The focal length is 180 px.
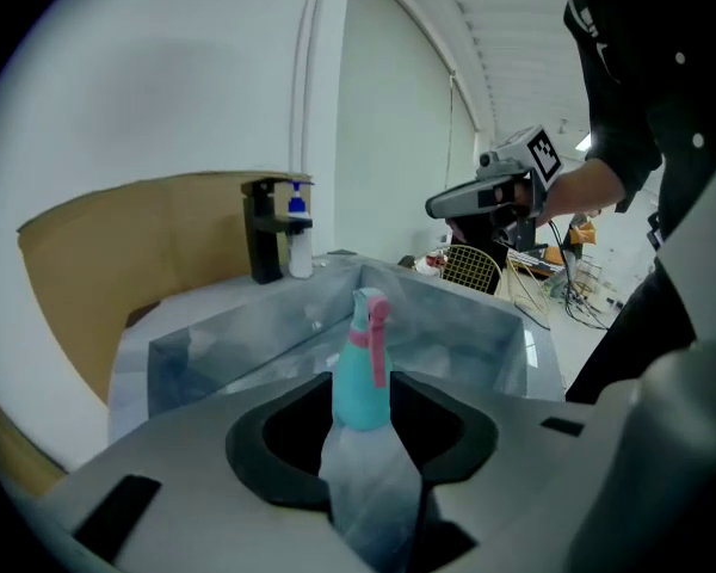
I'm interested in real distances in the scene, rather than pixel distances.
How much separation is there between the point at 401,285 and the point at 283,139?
0.435 metres

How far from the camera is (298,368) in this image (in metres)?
0.293

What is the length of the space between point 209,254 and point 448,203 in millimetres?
403

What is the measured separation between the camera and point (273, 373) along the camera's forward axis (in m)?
0.277

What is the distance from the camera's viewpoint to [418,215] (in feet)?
4.628

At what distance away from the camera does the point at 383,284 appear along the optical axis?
0.406m

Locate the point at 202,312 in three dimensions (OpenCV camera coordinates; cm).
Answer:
(-22.6, 3.8, 21.3)

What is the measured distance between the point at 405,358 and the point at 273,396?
0.306 meters

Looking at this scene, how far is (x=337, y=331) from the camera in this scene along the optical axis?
0.395 meters

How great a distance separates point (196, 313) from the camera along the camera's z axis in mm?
209

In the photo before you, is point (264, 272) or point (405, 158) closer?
point (264, 272)

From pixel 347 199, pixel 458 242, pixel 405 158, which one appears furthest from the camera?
pixel 458 242

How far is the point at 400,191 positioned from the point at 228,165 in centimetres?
105.0

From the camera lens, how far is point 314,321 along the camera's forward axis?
36.7 centimetres

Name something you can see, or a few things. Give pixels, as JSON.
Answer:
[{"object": "bottle", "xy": [363, 381]}]

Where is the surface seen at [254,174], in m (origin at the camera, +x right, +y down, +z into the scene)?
(-0.213, -0.230, 0.306)

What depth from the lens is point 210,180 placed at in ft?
0.809

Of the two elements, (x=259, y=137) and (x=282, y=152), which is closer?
(x=259, y=137)
